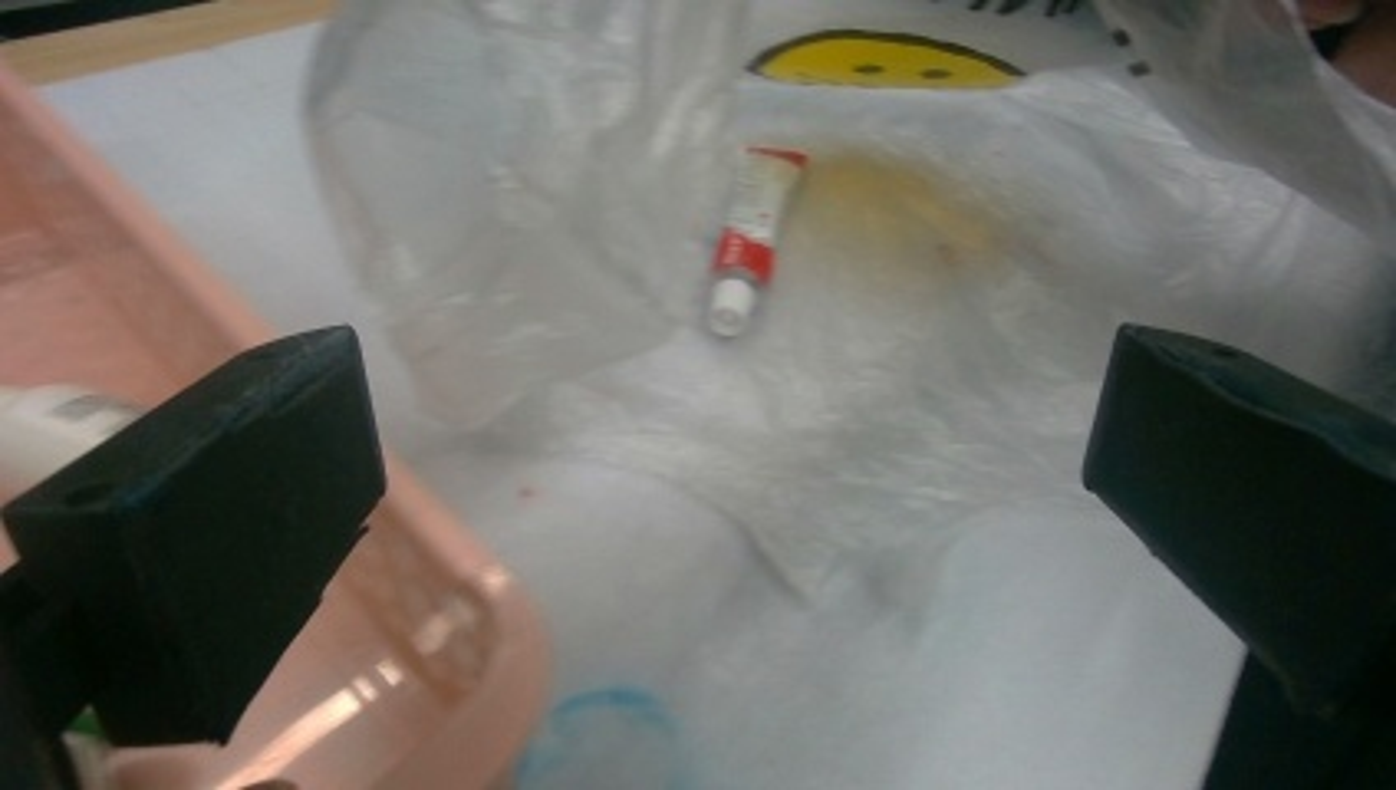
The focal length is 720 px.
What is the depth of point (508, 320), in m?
0.253
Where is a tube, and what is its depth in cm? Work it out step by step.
Position in the image: (772, 166)
Endpoints: (726, 234), (776, 249)
Apparent size = √((776 - 726)² + (249 - 234)²) = 52 px
Real size ≈ 2.1 cm
Distance = focal length × real size / apparent size = 720 × 2.1 / 52 = 29.1 cm
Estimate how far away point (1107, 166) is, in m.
0.373
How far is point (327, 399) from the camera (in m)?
0.074
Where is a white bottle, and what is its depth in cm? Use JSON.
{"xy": [60, 419], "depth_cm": 17.2}
